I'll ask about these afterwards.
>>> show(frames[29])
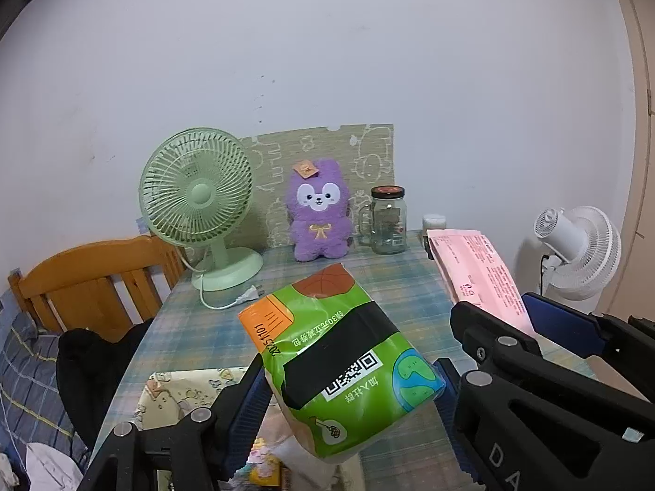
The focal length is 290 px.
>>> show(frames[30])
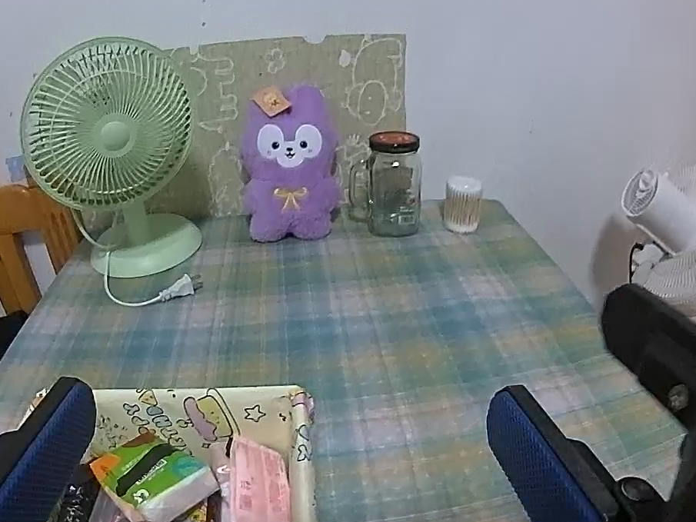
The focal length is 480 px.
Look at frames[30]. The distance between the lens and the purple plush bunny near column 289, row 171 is 64.6 centimeters.
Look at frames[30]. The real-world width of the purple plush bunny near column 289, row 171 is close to 13.0 centimeters.
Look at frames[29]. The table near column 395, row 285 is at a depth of 51.9 centimeters.
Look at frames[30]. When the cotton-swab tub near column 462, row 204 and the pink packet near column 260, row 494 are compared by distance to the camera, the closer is the pink packet.
